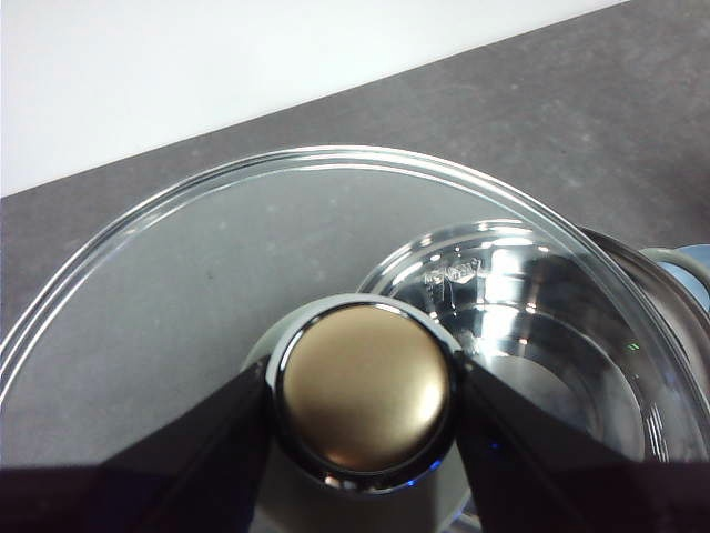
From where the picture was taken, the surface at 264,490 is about 12 cm away.
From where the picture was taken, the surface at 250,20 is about 67 cm away.
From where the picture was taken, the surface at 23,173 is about 71 cm away.
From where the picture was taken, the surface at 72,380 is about 51 cm away.
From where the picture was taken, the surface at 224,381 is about 48 cm away.
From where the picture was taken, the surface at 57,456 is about 46 cm away.
